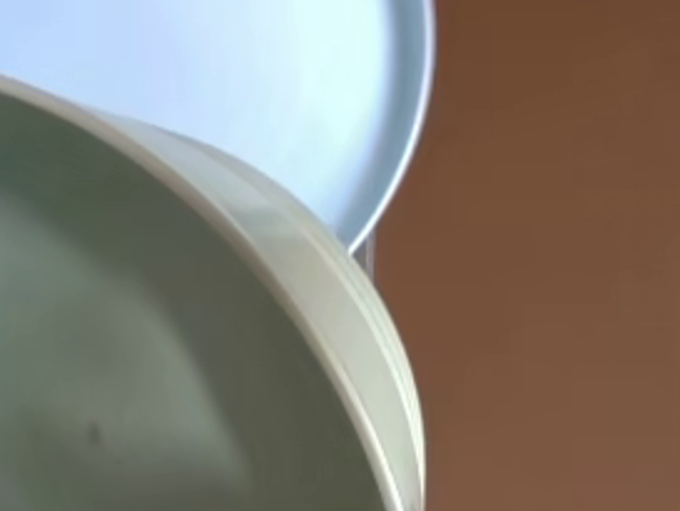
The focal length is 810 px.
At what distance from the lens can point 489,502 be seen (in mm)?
547

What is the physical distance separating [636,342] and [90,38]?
0.395 m

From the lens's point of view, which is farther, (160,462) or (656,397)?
(656,397)

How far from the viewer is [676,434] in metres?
0.501

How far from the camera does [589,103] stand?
551 millimetres

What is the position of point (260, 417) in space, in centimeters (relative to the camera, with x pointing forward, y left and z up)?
(13.9, 1.3, -2.8)

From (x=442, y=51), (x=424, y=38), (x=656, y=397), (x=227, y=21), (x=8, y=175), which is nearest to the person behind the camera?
(x=8, y=175)

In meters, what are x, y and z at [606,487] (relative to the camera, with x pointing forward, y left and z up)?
(0.515, -0.176, -0.153)

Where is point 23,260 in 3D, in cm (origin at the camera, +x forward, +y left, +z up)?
(14.3, 5.4, -0.1)

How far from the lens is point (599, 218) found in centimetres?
54.0

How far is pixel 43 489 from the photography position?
0.155m

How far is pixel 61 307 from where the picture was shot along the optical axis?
145 millimetres

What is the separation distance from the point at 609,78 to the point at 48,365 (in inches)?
19.08

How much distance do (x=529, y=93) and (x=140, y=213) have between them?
0.481m

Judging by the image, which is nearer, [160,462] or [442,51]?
[160,462]

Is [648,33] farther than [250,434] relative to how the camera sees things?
Yes

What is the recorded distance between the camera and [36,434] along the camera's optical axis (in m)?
0.153

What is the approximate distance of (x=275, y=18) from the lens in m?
0.253

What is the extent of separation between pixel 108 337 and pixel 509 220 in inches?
17.80

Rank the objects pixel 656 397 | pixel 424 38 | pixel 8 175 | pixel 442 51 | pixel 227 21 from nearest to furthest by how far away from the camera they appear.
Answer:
pixel 8 175 < pixel 424 38 < pixel 227 21 < pixel 656 397 < pixel 442 51

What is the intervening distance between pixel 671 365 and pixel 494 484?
14.5 cm

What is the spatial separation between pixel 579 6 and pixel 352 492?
1.656ft

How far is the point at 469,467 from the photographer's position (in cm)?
55.7
